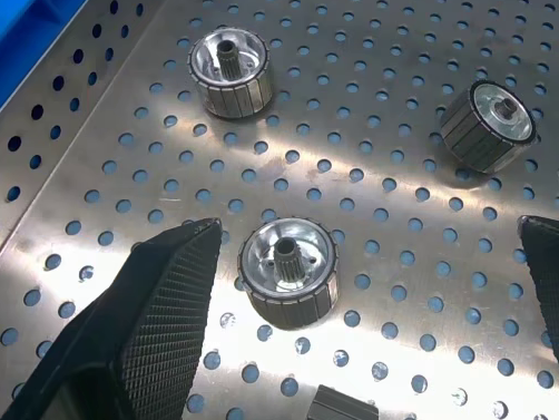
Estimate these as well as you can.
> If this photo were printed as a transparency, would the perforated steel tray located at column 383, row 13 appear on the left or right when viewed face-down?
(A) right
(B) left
(B)
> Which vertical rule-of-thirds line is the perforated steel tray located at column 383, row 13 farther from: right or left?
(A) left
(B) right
(A)
